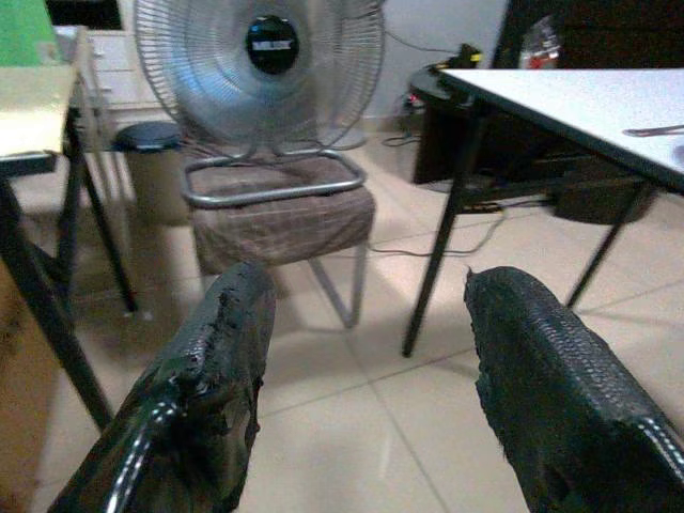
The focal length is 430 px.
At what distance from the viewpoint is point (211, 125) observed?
3.036 ft

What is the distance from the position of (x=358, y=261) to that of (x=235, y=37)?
20.69 inches

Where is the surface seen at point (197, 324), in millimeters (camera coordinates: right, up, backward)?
(-23, -11, -71)

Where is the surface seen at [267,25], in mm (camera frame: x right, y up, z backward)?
(-132, 413, -782)

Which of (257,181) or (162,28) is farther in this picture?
(257,181)

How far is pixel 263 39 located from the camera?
0.787m

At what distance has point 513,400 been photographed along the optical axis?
7.6 centimetres

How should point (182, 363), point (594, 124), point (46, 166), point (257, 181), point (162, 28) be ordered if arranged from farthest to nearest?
point (257, 181)
point (162, 28)
point (594, 124)
point (46, 166)
point (182, 363)

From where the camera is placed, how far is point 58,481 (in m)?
0.780

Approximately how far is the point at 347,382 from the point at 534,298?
93.6 centimetres

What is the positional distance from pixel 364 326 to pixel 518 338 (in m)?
1.053

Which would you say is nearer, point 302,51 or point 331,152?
point 302,51

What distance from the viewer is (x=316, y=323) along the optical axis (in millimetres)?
1117

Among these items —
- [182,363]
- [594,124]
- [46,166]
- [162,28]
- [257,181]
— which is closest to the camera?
[182,363]

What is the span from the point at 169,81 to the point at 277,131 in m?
0.238

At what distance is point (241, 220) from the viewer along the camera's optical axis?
0.850m

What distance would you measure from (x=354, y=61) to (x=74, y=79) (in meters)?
0.499

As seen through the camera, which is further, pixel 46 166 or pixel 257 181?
pixel 257 181

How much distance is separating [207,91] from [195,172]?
0.619ft

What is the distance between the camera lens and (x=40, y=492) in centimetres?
77.1

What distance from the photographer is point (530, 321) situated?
2.87 inches

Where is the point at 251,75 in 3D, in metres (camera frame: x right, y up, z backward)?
(-0.171, 0.341, -0.830)

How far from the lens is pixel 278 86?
0.853 m
